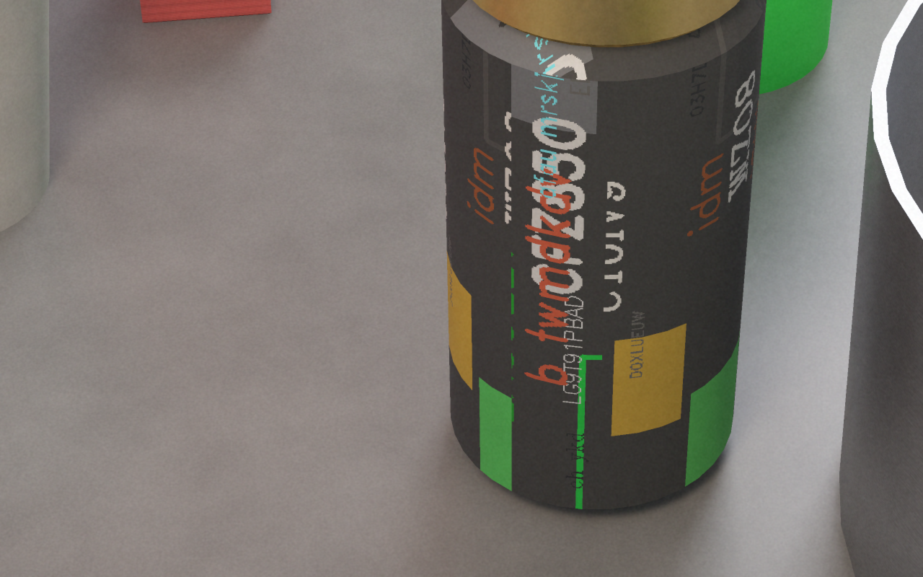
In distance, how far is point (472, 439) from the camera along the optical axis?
593 mm

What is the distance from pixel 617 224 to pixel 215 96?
0.734 ft

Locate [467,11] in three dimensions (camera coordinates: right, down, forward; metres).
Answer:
(0.001, -0.058, 0.520)

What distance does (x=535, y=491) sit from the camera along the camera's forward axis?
23.09 inches

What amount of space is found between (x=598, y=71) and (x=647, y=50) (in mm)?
11

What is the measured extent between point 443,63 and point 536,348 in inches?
2.67

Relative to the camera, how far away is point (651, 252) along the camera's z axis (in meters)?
0.537

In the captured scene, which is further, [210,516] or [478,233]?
[210,516]

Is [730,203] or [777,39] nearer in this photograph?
[730,203]

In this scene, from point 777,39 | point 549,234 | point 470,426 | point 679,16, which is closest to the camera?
point 679,16

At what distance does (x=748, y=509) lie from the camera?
0.594 metres

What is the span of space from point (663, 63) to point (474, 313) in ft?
0.286

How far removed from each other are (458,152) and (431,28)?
8.31 inches

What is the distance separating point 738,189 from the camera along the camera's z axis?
1.787ft

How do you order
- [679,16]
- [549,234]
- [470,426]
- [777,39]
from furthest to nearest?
[777,39] → [470,426] → [549,234] → [679,16]

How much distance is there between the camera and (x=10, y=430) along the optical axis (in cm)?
61.8

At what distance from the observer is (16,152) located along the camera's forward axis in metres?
0.663

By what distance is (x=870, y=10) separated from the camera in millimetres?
751

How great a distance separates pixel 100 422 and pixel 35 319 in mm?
45

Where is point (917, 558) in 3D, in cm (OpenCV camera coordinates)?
(9.8, 5.8, 53.6)

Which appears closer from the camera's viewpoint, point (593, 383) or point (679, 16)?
point (679, 16)

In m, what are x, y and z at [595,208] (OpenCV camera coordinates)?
(0.028, -0.017, 0.527)

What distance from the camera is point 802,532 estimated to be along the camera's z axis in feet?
1.928
